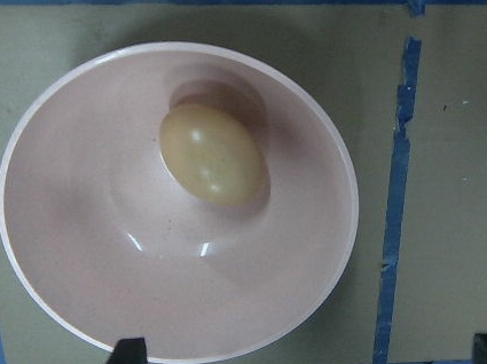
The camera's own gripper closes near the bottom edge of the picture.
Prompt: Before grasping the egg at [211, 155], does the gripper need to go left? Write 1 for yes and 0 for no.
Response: 1

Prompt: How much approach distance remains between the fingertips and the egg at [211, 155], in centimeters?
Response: 9.3 centimeters from the fingertips.

